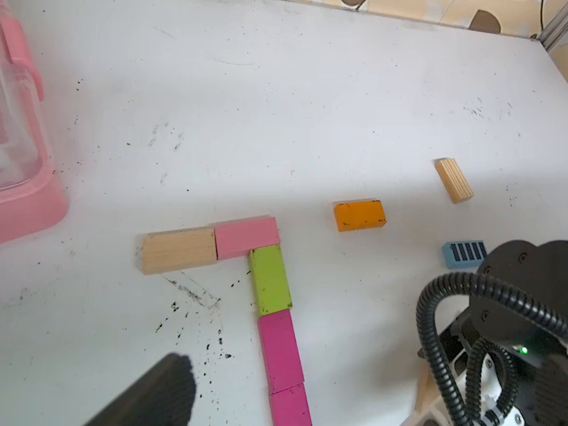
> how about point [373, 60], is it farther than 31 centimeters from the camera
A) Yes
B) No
A
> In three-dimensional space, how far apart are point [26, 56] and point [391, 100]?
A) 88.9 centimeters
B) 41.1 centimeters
B
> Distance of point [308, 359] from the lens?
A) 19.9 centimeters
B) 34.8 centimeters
B
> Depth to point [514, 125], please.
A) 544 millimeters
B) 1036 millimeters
A
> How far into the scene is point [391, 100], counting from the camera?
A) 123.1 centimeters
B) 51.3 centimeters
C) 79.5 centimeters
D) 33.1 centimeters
B
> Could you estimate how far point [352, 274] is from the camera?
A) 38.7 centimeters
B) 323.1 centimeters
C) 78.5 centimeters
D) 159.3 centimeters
A
